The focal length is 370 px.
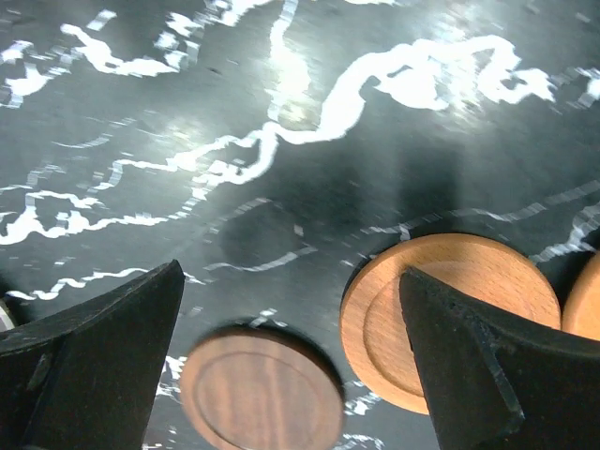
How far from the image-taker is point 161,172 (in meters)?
0.16

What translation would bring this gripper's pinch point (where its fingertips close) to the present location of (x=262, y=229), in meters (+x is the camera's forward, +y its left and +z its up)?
(0.014, 0.012, 0.018)

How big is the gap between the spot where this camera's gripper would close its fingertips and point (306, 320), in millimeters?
37

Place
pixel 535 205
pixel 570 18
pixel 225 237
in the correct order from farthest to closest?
pixel 225 237
pixel 535 205
pixel 570 18

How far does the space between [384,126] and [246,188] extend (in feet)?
0.20

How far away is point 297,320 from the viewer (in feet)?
0.58

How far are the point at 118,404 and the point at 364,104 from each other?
0.13 m

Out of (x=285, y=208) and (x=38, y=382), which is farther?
(x=285, y=208)

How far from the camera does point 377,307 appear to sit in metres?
0.16

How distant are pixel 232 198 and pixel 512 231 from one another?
115mm

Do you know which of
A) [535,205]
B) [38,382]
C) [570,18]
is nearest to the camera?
[38,382]

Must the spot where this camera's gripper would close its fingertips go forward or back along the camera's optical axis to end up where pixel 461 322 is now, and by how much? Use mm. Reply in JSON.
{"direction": "back", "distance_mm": 56}

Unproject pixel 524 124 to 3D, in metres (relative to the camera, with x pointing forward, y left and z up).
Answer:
(0.130, -0.083, 0.037)

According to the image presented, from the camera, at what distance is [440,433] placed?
10.7cm

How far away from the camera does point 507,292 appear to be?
144mm

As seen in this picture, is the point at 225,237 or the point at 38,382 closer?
the point at 38,382

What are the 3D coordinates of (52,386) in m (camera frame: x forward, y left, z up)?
(0.071, 0.047, -0.031)

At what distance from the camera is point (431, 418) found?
0.373 feet

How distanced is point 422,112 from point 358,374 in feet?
0.38

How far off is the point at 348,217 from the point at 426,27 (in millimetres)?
74

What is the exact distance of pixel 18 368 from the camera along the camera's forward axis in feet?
0.20

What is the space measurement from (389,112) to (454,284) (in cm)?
7.3

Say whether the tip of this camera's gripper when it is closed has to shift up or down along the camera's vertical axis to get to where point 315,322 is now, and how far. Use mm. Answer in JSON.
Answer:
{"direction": "down", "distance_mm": 26}

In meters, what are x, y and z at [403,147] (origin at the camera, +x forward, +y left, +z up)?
(0.141, -0.042, 0.031)

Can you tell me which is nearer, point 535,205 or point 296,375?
point 535,205

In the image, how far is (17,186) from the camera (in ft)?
0.59

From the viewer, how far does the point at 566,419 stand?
0.06 metres
